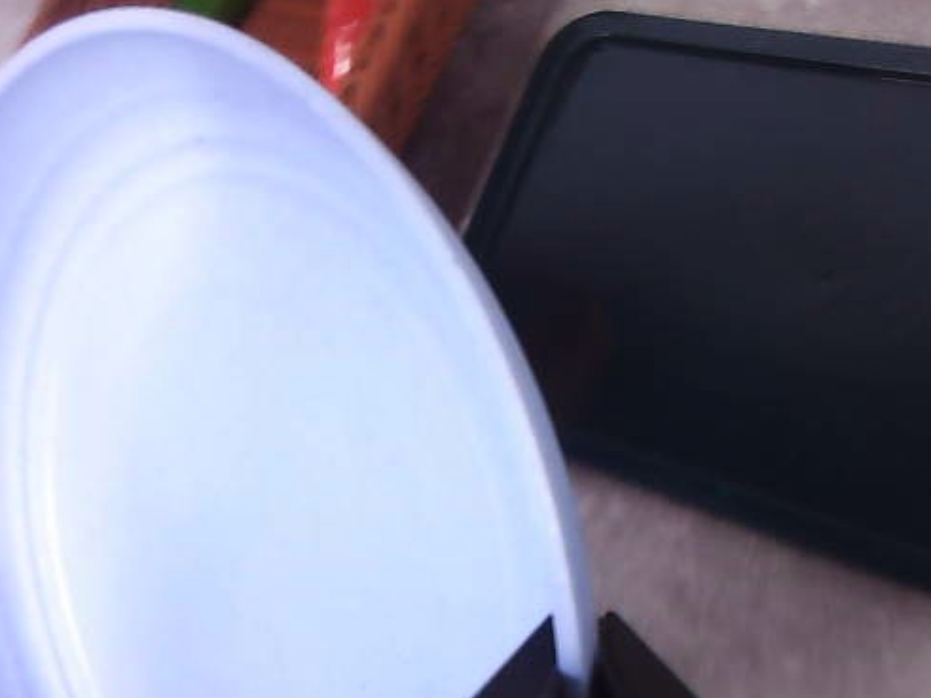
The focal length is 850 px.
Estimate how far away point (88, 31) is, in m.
0.145
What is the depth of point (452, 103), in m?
0.355
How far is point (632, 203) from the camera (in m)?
0.307
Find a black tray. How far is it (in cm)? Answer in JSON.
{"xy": [825, 285], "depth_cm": 27.3}
